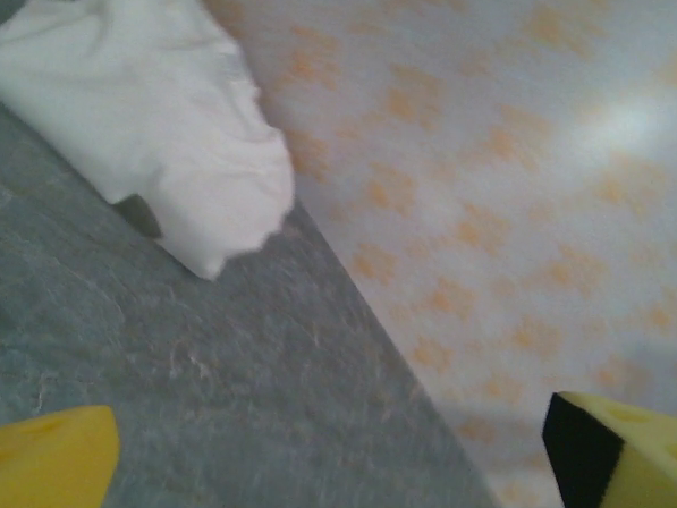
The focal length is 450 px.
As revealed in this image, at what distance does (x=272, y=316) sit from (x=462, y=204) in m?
0.206

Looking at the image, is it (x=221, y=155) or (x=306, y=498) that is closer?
(x=221, y=155)

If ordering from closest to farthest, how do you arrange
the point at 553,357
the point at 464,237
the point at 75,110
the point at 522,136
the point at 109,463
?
the point at 109,463 < the point at 75,110 < the point at 522,136 < the point at 464,237 < the point at 553,357

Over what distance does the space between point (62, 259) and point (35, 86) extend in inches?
4.22

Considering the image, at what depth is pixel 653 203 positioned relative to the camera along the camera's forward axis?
1.202 feet

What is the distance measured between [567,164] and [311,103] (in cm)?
23.0

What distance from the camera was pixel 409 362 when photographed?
56.8 cm

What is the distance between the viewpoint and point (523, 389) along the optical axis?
1.735 ft

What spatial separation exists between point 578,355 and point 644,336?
0.208 ft

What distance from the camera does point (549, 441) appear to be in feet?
0.311

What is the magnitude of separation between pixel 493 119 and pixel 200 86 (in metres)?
0.237

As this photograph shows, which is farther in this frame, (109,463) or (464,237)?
(464,237)

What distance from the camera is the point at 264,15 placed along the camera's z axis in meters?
0.386

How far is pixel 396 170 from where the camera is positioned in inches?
16.83

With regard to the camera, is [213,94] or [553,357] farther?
[553,357]

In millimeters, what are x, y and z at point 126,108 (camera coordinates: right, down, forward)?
(-142, -98, 291)

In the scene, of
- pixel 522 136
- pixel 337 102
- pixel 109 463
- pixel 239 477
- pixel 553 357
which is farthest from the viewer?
pixel 553 357

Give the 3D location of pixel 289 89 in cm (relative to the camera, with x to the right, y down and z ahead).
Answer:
(-4.6, -15.6, 41.7)

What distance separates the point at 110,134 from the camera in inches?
11.19

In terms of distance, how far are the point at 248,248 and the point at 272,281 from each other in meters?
0.090

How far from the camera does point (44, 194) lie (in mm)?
275

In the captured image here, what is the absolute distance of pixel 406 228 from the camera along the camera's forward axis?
0.460m

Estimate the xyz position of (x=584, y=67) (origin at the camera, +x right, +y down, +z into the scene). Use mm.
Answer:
(181, -137, 330)
